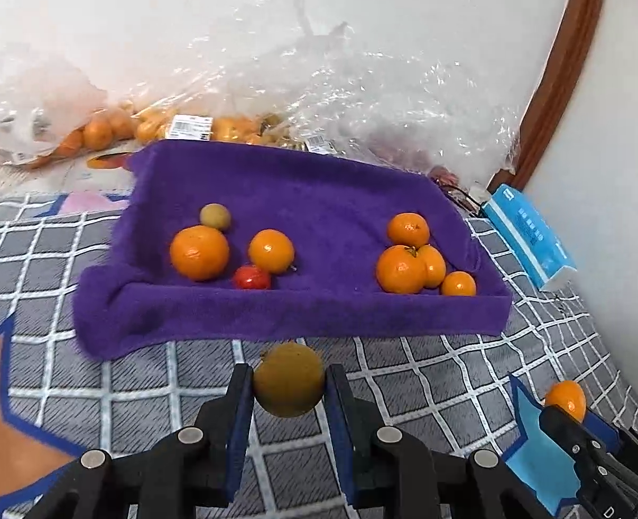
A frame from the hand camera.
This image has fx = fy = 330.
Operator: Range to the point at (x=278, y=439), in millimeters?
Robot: 158 mm.
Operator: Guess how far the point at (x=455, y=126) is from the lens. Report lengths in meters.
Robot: 0.370 m.
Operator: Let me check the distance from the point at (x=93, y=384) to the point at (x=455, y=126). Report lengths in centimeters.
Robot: 45.1 cm.
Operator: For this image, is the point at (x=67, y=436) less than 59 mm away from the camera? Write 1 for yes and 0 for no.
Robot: 0
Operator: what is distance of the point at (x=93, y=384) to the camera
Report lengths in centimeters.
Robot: 13.9 cm.
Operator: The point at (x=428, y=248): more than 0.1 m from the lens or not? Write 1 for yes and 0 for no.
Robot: 1
